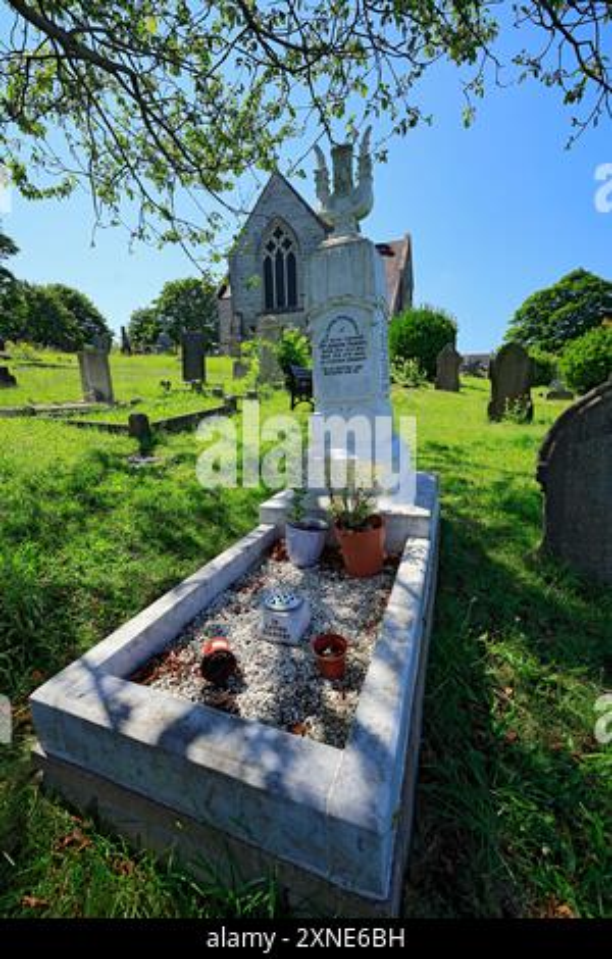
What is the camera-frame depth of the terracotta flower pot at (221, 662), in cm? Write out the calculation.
Edges: (218, 637), (218, 687)
Real span parallel to the image plane ≈ 22.8 cm
Span in the image = 687 - 637 = 50 px
Focal length ≈ 440 px
Depth = focal length · real span / span in the image = 440 · 22.8 / 50 = 200.6 cm
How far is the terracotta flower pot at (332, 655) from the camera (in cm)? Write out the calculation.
Edges: (330, 631), (330, 680)
Real span parallel to the image plane ≈ 23.3 cm
Span in the image = 680 - 631 = 49 px
Depth = focal length · real span / span in the image = 440 · 23.3 / 49 = 209.2 cm
